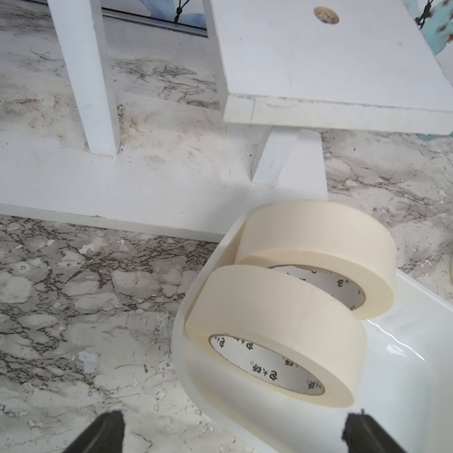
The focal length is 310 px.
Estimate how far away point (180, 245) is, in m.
0.29
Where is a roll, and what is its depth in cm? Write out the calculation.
Pixel: (270, 324)
Edge pixels: (198, 295), (362, 368)
Apparent span = √((362 - 198)² + (368 - 295)²) = 180 px
Real span ≈ 10.4 cm
Depth = focal length · real span / apparent span = 310 · 10.4 / 180 = 17.9 cm
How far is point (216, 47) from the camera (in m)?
0.16
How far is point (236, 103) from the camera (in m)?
0.15
